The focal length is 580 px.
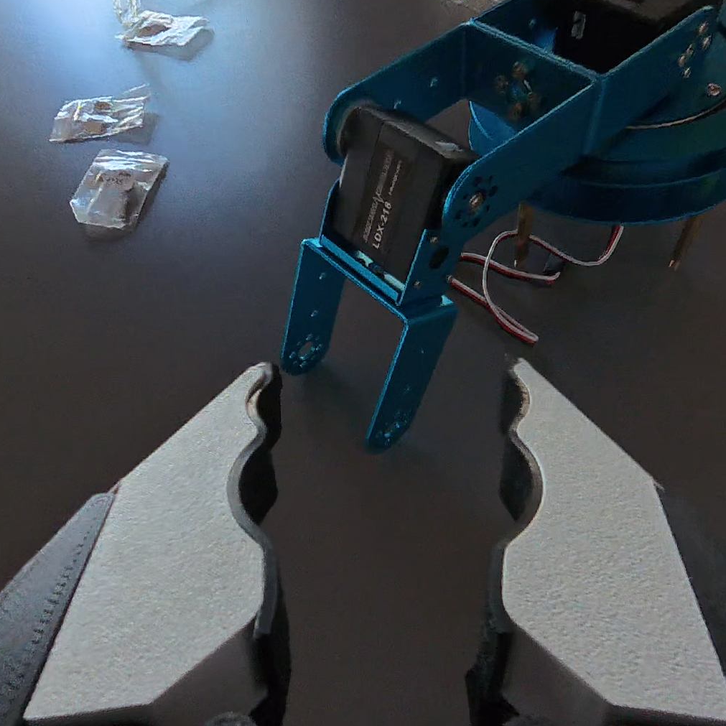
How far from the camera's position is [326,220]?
0.201m

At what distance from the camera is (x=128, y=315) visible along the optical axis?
288mm

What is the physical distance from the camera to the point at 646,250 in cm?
27.3

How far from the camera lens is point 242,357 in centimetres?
26.5

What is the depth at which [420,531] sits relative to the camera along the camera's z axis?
205 millimetres

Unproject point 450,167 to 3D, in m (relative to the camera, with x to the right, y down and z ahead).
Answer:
(0.025, -0.052, 0.163)

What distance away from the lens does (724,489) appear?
20.0 centimetres

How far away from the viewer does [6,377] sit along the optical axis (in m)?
0.274

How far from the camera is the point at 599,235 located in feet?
0.926

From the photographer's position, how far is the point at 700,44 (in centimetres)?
20.2

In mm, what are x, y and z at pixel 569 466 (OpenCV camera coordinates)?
(35, 18, 94)
